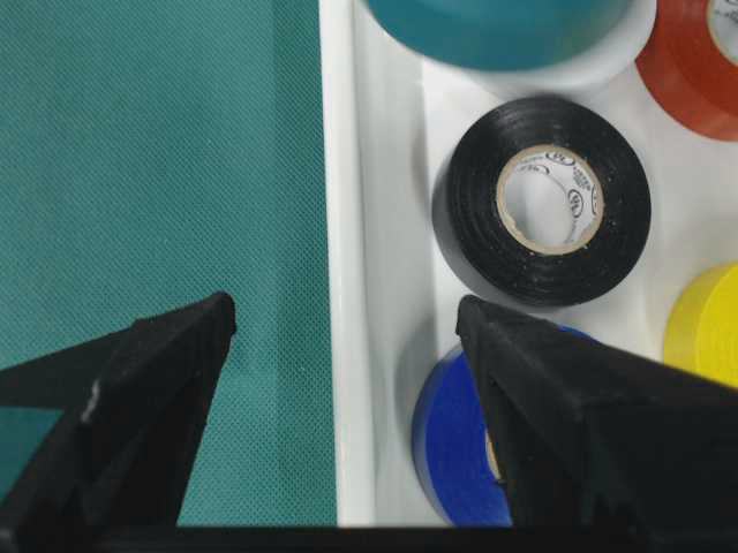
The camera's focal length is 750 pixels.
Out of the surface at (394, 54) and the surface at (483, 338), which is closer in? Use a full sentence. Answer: The surface at (394, 54) and the surface at (483, 338) differ in depth, and the closer of them is the surface at (483, 338).
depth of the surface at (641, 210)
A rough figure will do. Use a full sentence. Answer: As far as I can tell, the surface at (641, 210) is 252 mm from the camera.
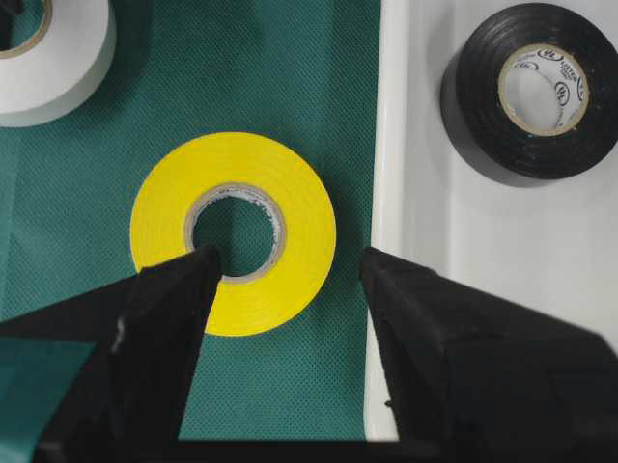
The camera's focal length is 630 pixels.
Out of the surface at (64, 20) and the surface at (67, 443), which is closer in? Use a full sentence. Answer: The surface at (64, 20) and the surface at (67, 443) differ in depth, and the closer of them is the surface at (67, 443).
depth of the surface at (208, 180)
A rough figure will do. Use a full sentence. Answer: As far as I can tell, the surface at (208, 180) is 226 mm from the camera.
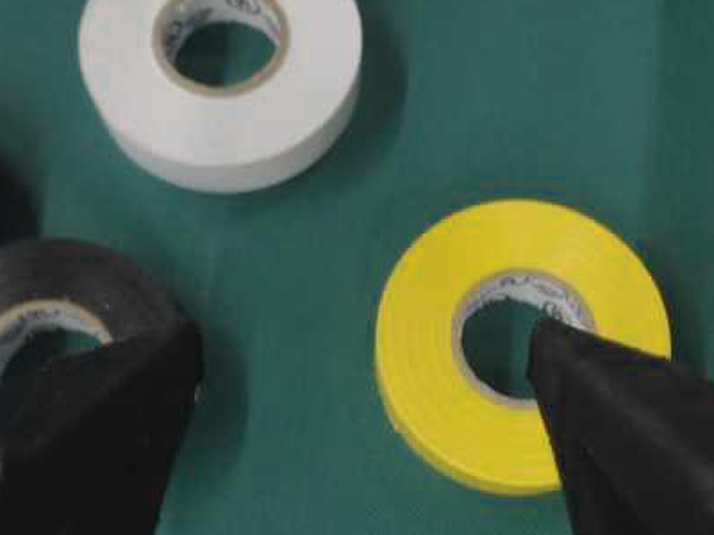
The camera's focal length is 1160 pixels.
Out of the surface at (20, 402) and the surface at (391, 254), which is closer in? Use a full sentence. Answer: The surface at (20, 402) and the surface at (391, 254) differ in depth, and the closer of them is the surface at (20, 402).
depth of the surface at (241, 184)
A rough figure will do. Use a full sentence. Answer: As far as I can tell, the surface at (241, 184) is 317 mm from the camera.
